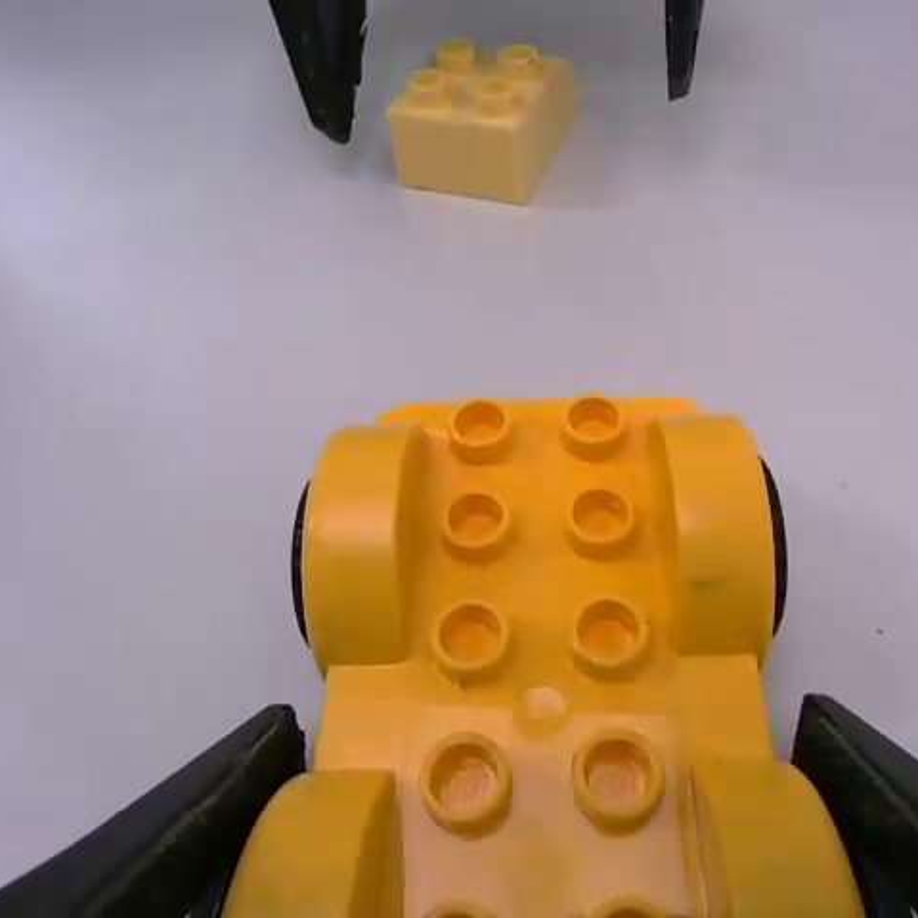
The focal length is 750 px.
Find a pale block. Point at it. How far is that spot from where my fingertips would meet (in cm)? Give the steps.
Where the fingertips would meet: at (551, 742), depth: about 9.5 cm
Pale block: at (465, 144), depth: about 17.2 cm
Forward = object depth - fingertip depth = 17.2 - 9.5 = 7.7 cm
Right of the fingertips: about -1.9 cm
Down from the fingertips: about -10.9 cm
Distance = sqrt(forward^2 + right^2 + down^2) = sqrt(7.7^2 + (-1.9)^2 + (-10.9)^2) = 13.5 cm
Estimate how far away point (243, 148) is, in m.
0.201
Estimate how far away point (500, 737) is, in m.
0.087
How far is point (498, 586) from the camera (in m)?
0.097
